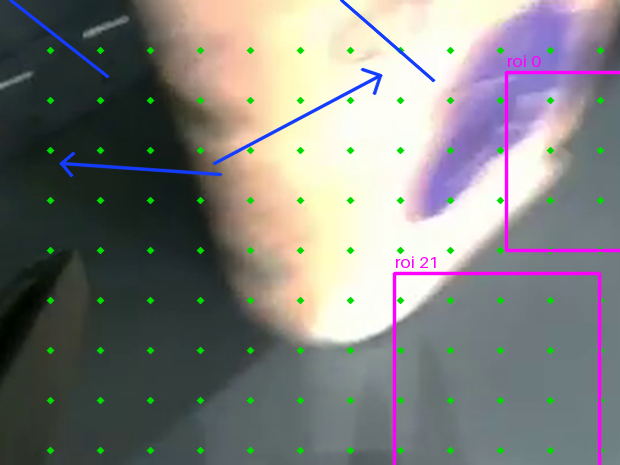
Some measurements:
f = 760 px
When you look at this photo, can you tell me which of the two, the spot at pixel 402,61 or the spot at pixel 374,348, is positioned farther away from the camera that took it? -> the spot at pixel 374,348
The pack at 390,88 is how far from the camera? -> 18.9 centimeters
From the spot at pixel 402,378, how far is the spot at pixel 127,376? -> 11.0 centimeters
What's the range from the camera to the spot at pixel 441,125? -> 22.0 centimeters
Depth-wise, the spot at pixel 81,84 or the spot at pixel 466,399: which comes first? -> the spot at pixel 466,399
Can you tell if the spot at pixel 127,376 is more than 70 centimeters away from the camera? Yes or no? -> no
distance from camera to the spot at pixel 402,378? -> 28.7 centimeters
